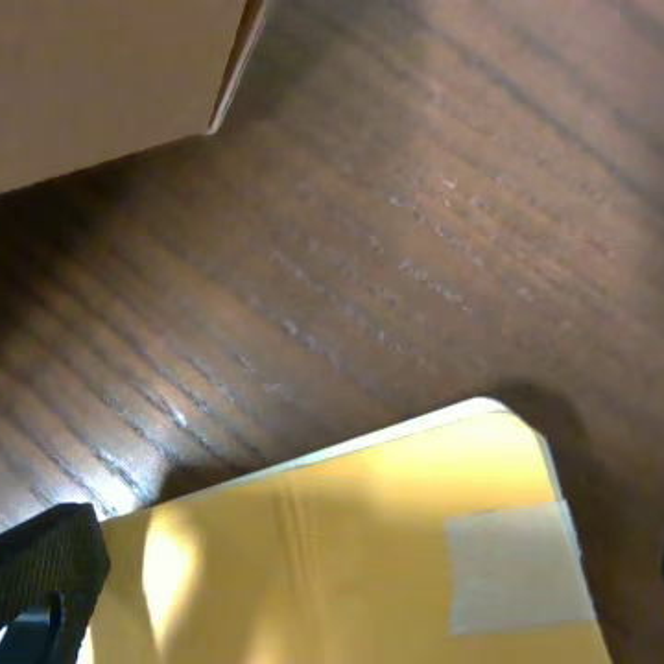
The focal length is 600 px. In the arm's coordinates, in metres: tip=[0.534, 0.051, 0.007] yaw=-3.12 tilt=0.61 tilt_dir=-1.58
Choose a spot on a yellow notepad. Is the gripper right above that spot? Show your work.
Yellow notepad: pixel (386, 552)
Going straight down, the gripper lands at: (376, 542)
Offset right in the picture ≈ 0.002 m
Offset up in the picture ≈ -0.001 m
Picture right, in the arm's axes = (cos(yaw), sin(yaw)) = (cos(-3.12), sin(-3.12)) = (-1.000, -0.022)
Picture up, in the arm's axes = (-sin(yaw), cos(yaw)) = (0.022, -1.000)
Move = offset right · picture right + offset up · picture up = 0.002 · (-1.000, -0.022) + (-0.001) · (0.022, -1.000) = (-0.002, 0.001) m
New position = tip + move = (0.534, 0.051) + (-0.002, 0.001) = (0.532, 0.052) m
Distance to move = √((-0.002)² + 0.001²) = 0.002 m
Lined up (within 0.02 m)? 0.002 < 0.02, so yes
